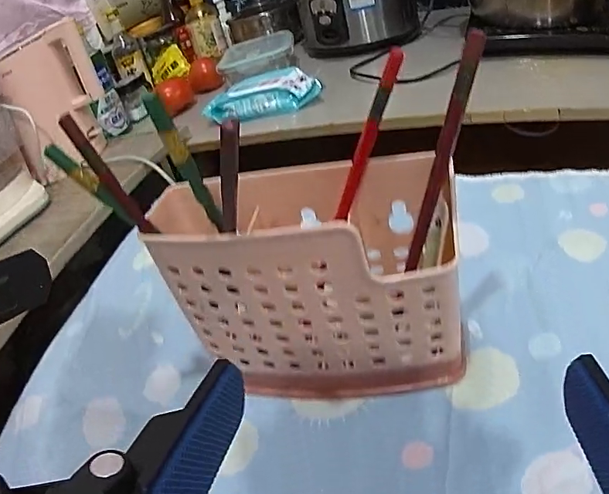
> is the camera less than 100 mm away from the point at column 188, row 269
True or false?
false
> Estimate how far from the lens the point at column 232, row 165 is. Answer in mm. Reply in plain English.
Around 207 mm.
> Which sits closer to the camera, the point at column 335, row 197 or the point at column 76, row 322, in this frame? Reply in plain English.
That would be the point at column 335, row 197.
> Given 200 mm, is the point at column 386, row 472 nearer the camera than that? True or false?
false
